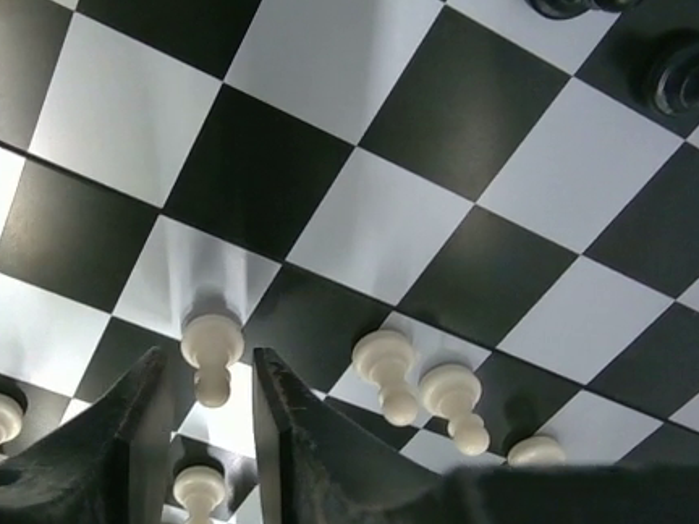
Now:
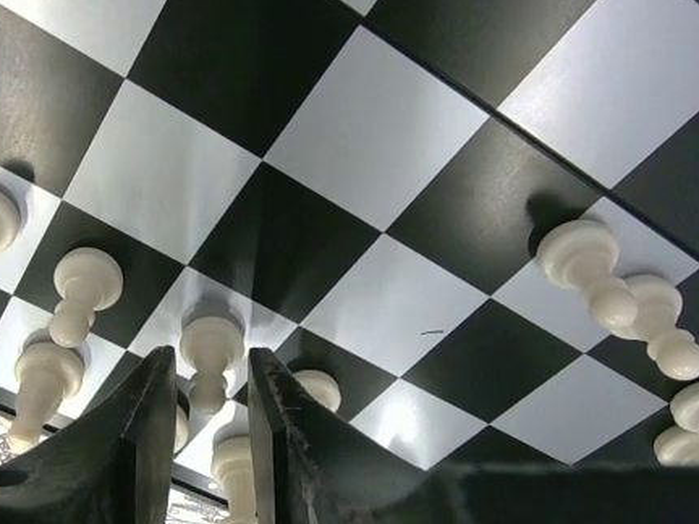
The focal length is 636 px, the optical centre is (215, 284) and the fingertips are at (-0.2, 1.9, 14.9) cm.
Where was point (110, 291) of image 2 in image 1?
[11, 428]
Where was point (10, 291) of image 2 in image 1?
out of view
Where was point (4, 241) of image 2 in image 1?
out of view
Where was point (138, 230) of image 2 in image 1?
[27, 373]
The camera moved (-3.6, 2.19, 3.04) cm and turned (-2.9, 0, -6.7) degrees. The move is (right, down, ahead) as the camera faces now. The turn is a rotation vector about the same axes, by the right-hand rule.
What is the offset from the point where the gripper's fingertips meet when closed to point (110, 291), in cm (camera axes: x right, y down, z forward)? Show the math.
Match in image 1: (11, 428)
Lens distortion: small
With the camera's turn undone = (11, 428) rotated by (2.9, 0, 6.7) degrees = (-1, 370)
Shift in x = -1 − 110 = -111 px
Pixels from centre = -1 − 215 = -216 px
Depth = (focal length × move right − pixels from centre × move ahead) / shift = (636 × (-3.6) − (-216) × 3.04) / (-111) = (-2289.6 − (-656.64)) / (-111) = -1632.96 / (-111) = 14.7 cm
Right of the camera = (x − centre x) × depth / focal length = (110 − 215) × 14.7 / 636 = -2.4 cm
Down from the camera = (y − centre y) × depth / focal length = (291 − 284) × 14.7 / 636 = 0.2 cm
From the fingertips = (right, down, depth) − fingertips = (-2.4, 0.2, 14.7) − (-0.2, 1.9, 14.9) = (-2.2, -1.7, -0.2) cm
Would the fingertips close on that exact spot? maybe
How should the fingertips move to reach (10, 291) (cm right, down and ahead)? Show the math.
Match in image 1: out of view, so can't triangulate
Estimated depth ≈ 15.5 cm
Right of the camera = (x − centre x) × depth / focal length = (10 − 215) × 15.5 / 636 = -5.0 cm
Down from the camera = (y − centre y) × depth / focal length = (291 − 284) × 15.5 / 636 = 0.2 cm
From the fingertips = (right, down, depth) − fingertips = (-5.0, 0.2, 15.5) − (-0.2, 1.9, 14.9) = (-4.8, -1.7, 0.6) cm
Would the fingertips close on that exact spot? no
